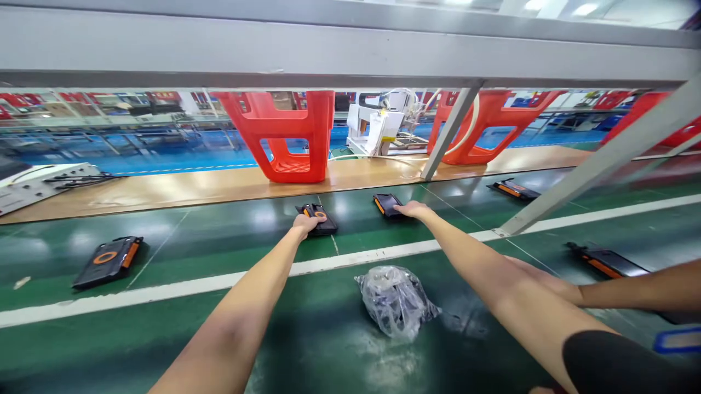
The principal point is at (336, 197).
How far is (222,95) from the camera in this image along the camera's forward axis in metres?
0.56

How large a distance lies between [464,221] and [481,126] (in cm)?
68.6

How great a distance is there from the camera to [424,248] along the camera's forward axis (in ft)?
1.69

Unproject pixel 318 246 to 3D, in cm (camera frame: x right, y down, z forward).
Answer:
(-5.4, 19.9, 52.6)

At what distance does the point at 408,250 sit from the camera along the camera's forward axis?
0.50 meters

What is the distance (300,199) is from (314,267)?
0.49 metres

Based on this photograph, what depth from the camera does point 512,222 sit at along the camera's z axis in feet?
1.81

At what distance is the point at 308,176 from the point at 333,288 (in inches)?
23.39

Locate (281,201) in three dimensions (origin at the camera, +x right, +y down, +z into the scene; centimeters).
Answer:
(-28.0, 2.7, 89.0)

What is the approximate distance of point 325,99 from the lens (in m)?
0.58

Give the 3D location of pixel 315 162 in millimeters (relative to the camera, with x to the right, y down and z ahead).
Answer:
(-91, -204, 756)

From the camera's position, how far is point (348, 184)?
113.2 centimetres

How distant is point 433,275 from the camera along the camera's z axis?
1.489 feet

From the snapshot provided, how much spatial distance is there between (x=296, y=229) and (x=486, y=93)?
1081mm

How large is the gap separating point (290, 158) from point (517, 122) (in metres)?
1.23

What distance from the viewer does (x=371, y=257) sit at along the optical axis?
479 mm

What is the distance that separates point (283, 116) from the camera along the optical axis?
93.6 cm

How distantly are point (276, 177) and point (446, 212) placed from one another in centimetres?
78.3
